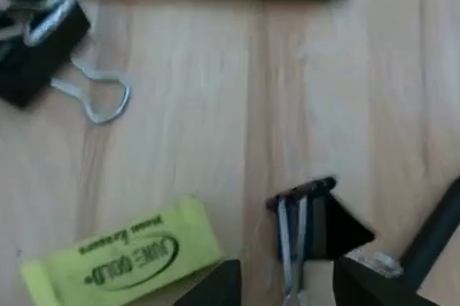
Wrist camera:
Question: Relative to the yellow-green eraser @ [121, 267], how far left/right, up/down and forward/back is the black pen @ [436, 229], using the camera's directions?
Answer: 3.8 inches to the right, 0.3 inches up, 1.2 inches forward

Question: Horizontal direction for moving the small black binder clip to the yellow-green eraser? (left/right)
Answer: left

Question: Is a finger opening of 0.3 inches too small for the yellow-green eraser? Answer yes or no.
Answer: yes

